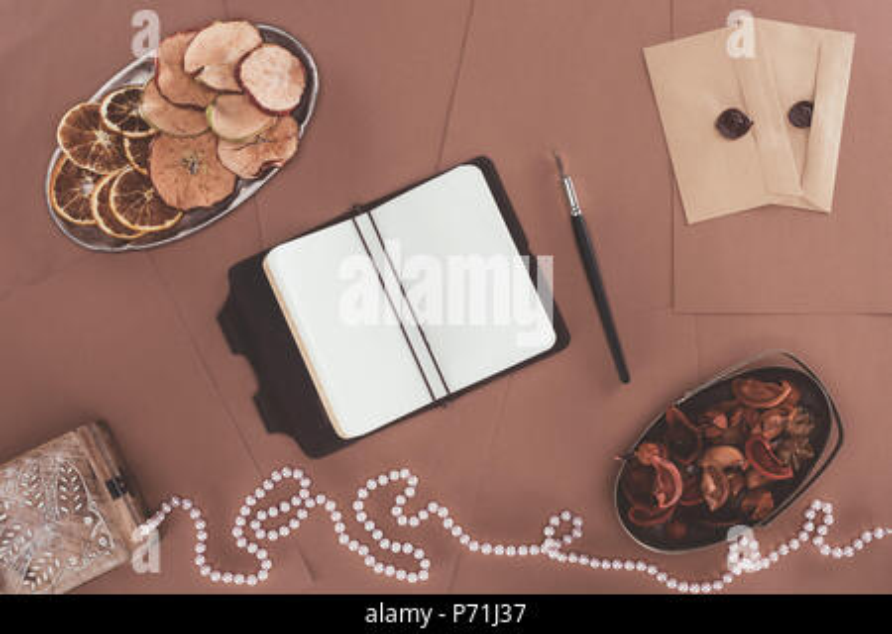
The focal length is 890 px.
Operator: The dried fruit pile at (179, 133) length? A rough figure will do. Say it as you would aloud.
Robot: Twenty centimetres
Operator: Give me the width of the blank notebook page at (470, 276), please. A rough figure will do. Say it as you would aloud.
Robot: Eight centimetres
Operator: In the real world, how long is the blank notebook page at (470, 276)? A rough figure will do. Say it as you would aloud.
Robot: Fifteen centimetres
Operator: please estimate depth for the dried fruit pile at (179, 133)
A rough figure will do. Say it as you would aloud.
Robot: Sixty centimetres
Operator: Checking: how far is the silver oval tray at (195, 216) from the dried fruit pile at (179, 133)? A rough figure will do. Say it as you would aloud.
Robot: Six centimetres
